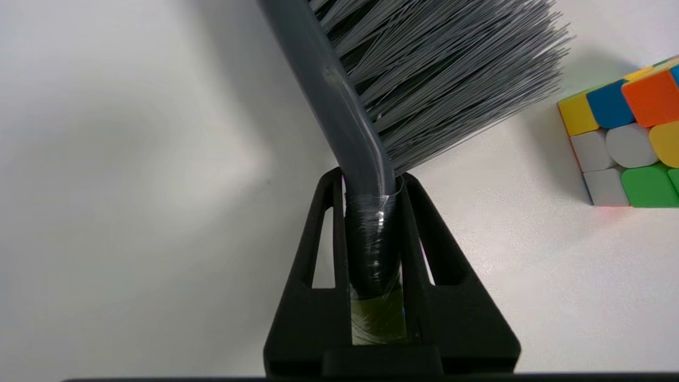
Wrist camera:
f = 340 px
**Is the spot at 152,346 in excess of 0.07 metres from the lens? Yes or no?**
yes

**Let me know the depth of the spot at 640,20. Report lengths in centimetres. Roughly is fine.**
18 centimetres

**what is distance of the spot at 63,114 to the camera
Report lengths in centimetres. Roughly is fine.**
15 centimetres

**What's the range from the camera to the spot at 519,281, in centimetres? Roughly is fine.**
17 centimetres

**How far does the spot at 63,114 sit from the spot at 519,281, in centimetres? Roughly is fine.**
23 centimetres

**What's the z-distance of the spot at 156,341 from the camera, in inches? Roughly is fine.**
6 inches

